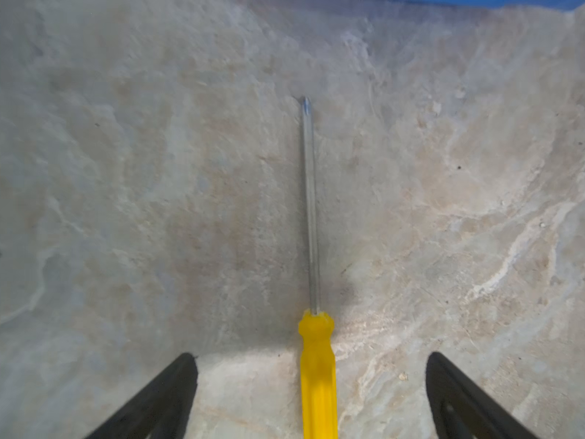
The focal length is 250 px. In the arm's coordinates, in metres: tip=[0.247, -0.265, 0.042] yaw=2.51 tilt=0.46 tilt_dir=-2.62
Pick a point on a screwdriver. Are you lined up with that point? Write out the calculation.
Screwdriver: at (315, 326)
Spot straight below the gripper: (301, 334)
Gap right in the picture: about 0.007 m
Gap up in the picture: about 0.004 m
Picture right, in the arm's axes = (cos(yaw), sin(yaw)) = (cos(2.51), sin(2.51)) = (-0.807, 0.590)
Picture up, in the arm's axes = (-sin(yaw), cos(yaw)) = (-0.590, -0.807)
Move = gap right * picture right + gap up * picture up = 0.007 * (-0.807, 0.590) + 0.004 * (-0.590, -0.807) = (-0.008, 0.001) m
Goal = tip + move = (0.247, -0.265) + (-0.008, 0.001) = (0.239, -0.264) m
Distance to move = sqrt((-0.008)^2 + 0.001^2) = 0.008 m
Lined up (within 0.02 m)? 0.008 < 0.02, so yes
